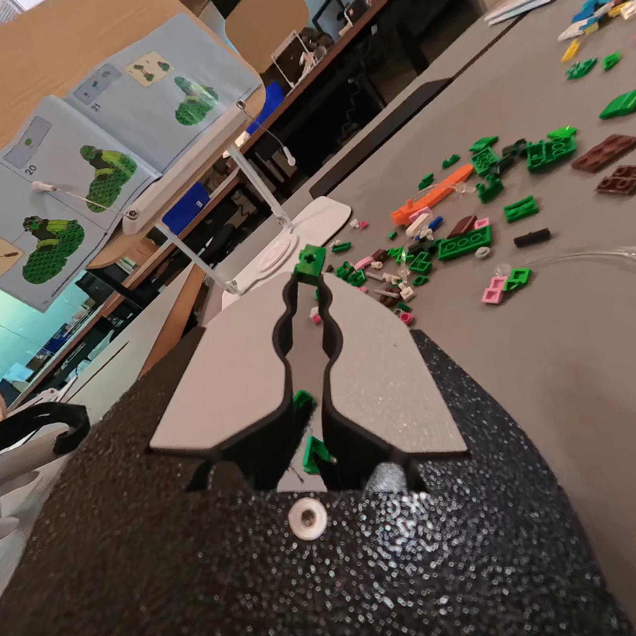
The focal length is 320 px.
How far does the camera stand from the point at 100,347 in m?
2.659

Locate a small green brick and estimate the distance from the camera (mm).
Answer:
[309,257], 139 mm

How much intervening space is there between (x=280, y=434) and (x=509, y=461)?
0.047 metres

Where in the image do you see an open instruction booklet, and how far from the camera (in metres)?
(90, 151), 0.299 metres

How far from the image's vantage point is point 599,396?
11.9cm

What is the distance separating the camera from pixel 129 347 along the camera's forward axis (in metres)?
0.544

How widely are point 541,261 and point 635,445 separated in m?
0.094

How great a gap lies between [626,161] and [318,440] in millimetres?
224

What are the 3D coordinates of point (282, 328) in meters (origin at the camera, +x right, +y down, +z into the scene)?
(-0.011, 0.003, 0.098)

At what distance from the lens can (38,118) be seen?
0.944 ft

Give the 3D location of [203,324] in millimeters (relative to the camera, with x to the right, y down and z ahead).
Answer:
(-185, 8, 497)

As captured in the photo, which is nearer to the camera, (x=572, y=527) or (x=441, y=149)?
(x=572, y=527)

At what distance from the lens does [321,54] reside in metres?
1.559

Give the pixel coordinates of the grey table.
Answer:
[539, 350]

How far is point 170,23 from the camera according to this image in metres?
0.359

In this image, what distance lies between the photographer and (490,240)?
194 millimetres

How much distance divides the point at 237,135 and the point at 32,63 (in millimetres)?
212

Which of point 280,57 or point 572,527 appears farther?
point 280,57

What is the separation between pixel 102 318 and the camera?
6.602ft
